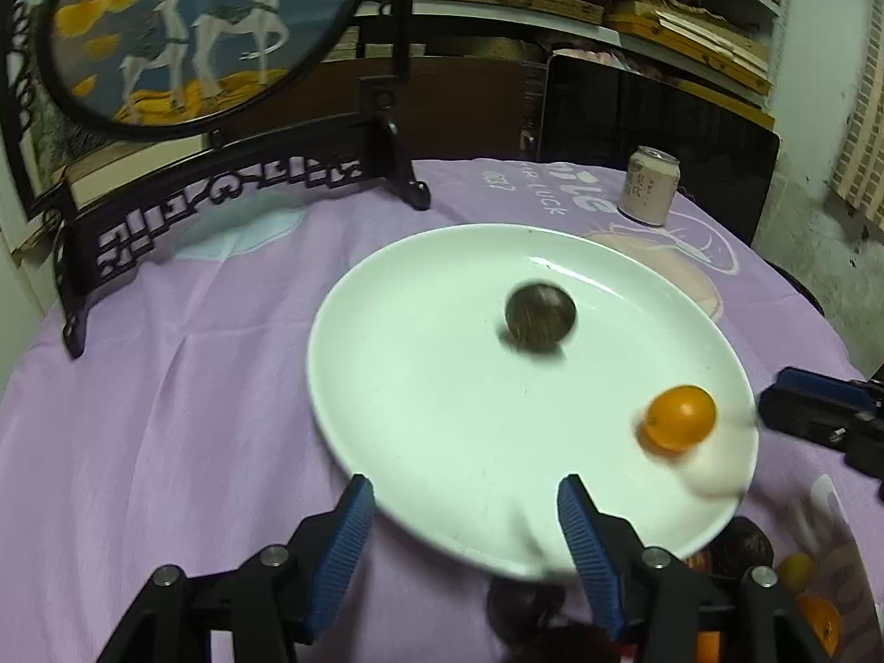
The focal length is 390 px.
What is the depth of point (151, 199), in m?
0.241
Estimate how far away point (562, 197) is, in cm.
43.0
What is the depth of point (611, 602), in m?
0.068
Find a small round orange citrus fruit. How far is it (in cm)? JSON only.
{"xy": [680, 418], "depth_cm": 16.9}
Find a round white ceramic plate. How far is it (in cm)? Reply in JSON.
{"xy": [401, 372], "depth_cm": 21.1}
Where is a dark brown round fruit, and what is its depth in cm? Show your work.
Position in the image: (540, 316)
Opposite edges: (538, 354), (543, 281)
Span in pixels = sqrt((543 - 538)^2 + (354 - 281)^2) = 73 px
Actual span ≈ 4.4 cm
Depth = focal length * actual span / span in pixels = 390 * 4.4 / 73 = 23.5 cm
